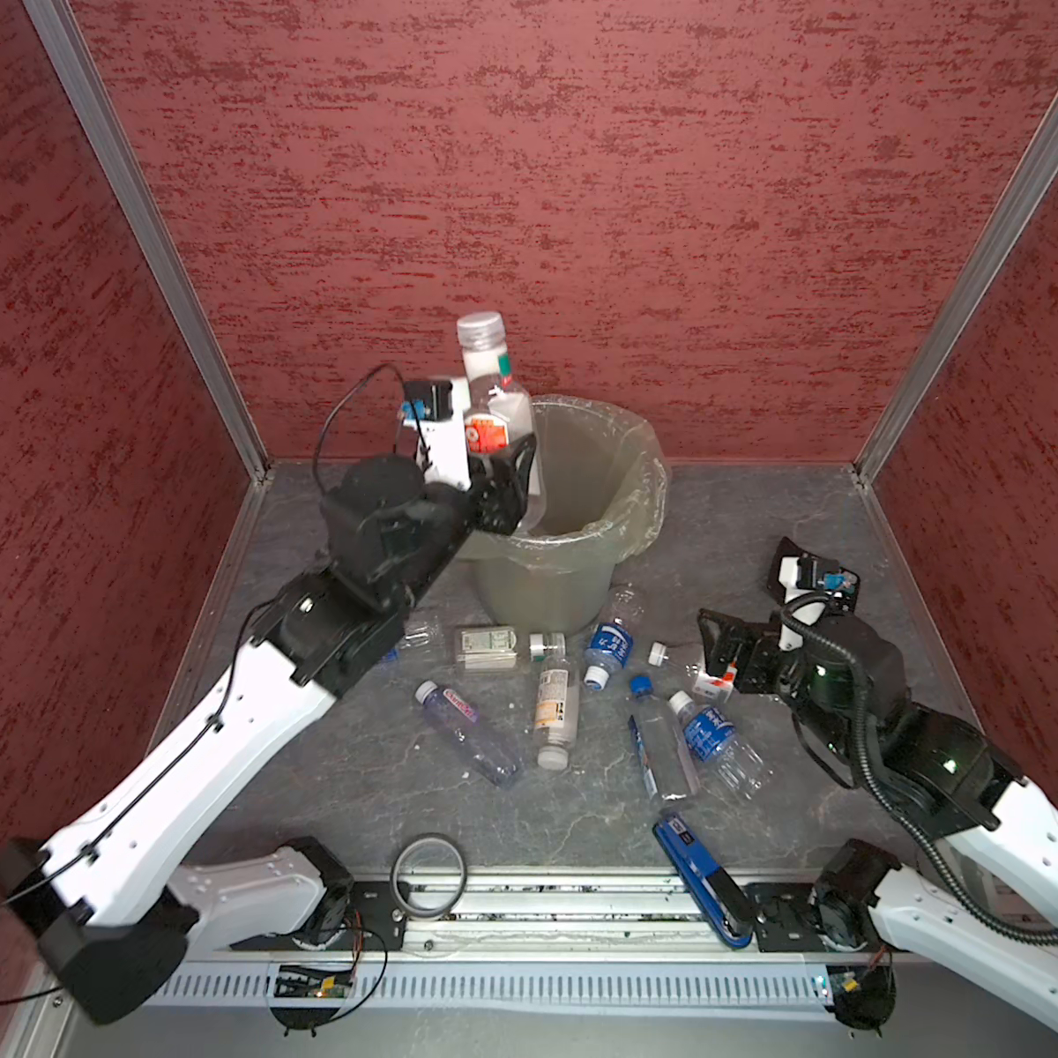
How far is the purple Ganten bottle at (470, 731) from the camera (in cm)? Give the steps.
Endpoints: (420, 681), (520, 781)
Real size ≈ 19.5 cm
Apparent size = √((520 - 420)² + (781 - 681)²) = 141 px
Focal length ≈ 640 px
Distance = focal length × real size / apparent size = 640 × 19.5 / 141 = 88.5 cm
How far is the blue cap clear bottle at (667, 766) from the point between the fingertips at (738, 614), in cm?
27.3
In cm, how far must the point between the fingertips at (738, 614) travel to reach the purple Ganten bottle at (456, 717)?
40.3
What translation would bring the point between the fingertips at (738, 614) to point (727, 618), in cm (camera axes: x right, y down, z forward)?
-3.8, -0.9, -8.5
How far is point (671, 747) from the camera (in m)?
0.884
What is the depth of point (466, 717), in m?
0.869
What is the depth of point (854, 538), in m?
1.132
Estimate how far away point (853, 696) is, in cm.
51.0
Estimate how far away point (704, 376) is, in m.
1.103
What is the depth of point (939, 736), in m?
0.498
